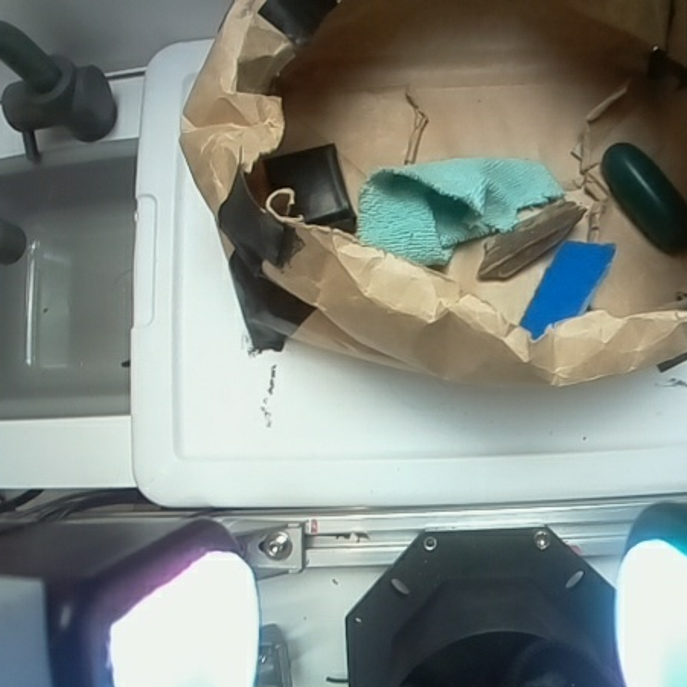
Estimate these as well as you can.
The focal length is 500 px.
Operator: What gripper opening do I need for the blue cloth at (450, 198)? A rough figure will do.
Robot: Looks like 0.05 m.
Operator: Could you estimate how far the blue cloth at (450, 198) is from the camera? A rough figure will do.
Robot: About 0.27 m.
